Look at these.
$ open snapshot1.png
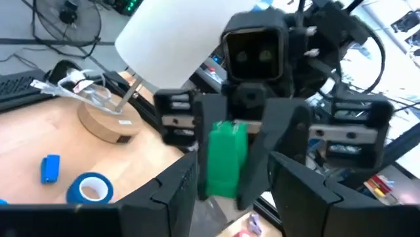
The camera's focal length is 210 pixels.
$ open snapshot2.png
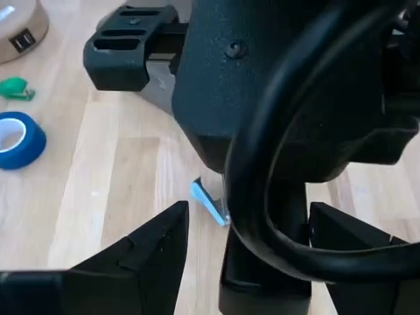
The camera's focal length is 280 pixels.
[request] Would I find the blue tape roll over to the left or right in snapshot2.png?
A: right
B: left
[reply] B
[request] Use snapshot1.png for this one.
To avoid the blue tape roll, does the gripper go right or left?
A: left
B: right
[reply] B
